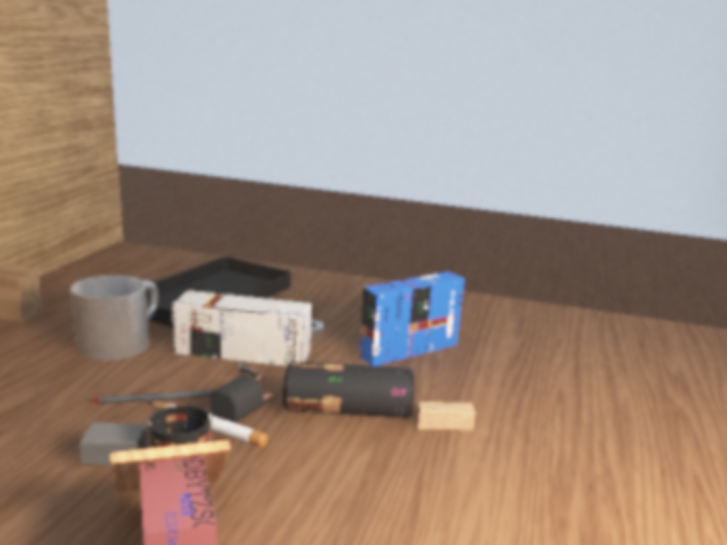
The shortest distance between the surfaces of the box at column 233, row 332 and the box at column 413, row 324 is 6.2 cm.
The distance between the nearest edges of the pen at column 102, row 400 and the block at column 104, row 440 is 8.0 cm.
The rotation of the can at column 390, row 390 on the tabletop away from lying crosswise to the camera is 2°.
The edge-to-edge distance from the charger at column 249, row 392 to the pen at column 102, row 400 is 1.8 cm.
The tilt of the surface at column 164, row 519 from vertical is 89°.
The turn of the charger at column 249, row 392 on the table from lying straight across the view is 59°.
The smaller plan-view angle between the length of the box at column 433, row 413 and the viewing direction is 87°.
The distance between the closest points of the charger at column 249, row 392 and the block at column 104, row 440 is 7.4 cm.
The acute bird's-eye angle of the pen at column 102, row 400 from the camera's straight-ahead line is 75°.
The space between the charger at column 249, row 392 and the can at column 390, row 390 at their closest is 1.5 cm.
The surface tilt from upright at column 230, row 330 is 0°.
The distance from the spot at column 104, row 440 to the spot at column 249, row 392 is 14.7 cm.
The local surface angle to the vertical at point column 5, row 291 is 0°.
